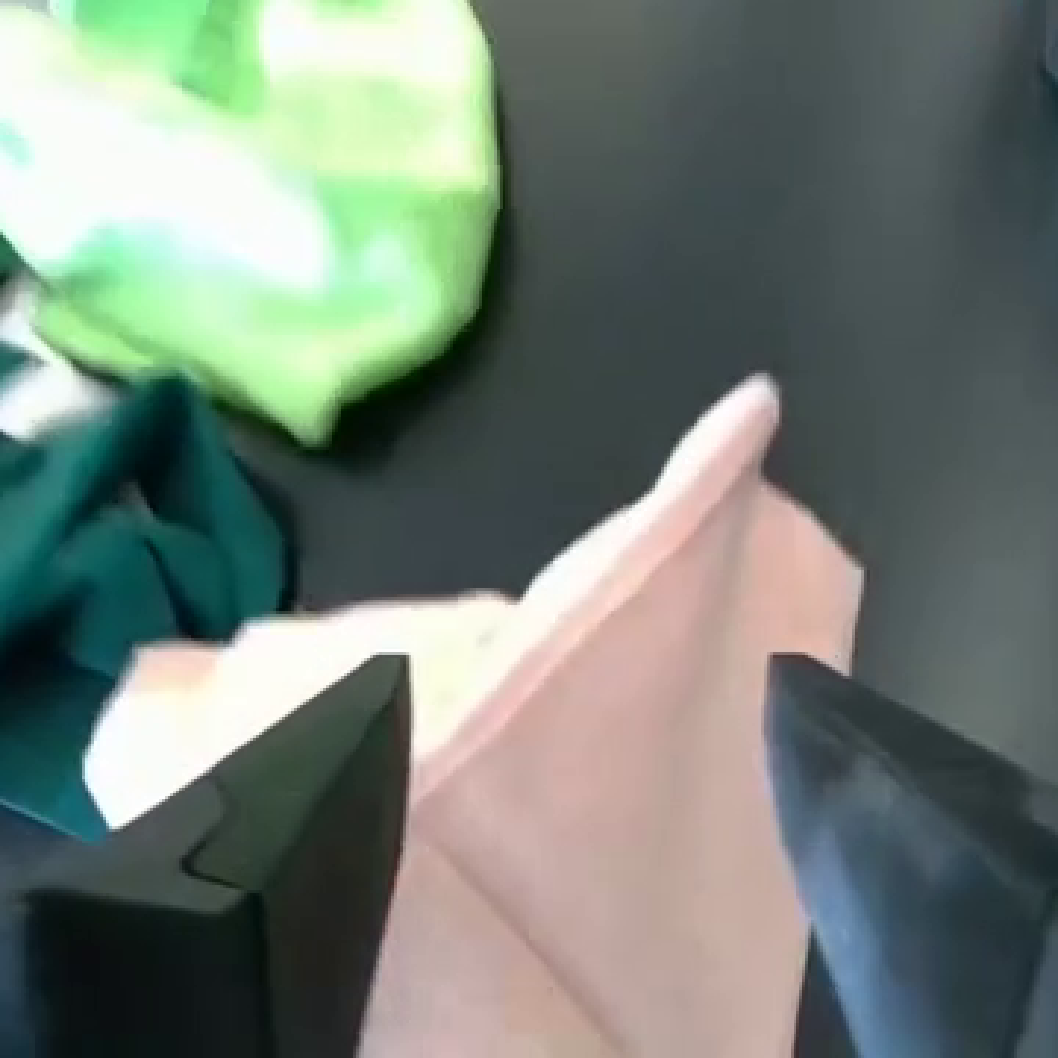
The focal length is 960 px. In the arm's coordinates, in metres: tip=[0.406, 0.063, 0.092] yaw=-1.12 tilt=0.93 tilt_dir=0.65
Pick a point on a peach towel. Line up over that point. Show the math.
Peach towel: pixel (592, 853)
Spot straight below the gripper: (671, 834)
Offset right in the picture ≈ -0.011 m
Offset up in the picture ≈ -0.005 m
Picture right, in the arm's axes = (cos(yaw), sin(yaw)) = (cos(-1.12), sin(-1.12)) = (0.436, -0.900)
Picture up, in the arm's axes = (-sin(yaw), cos(yaw)) = (0.900, 0.436)
Move = offset right × picture right + offset up × picture up = -0.011 × (0.436, -0.900) + (-0.005) × (0.900, 0.436) = (-0.009, 0.008) m
Target = tip + move = (0.406, 0.063) + (-0.009, 0.008) = (0.397, 0.071) m
Length of the move = √((-0.009)² + 0.008²) = 0.012 m
Lined up before moving (within 0.02 m)? 0.012 < 0.02, so yes
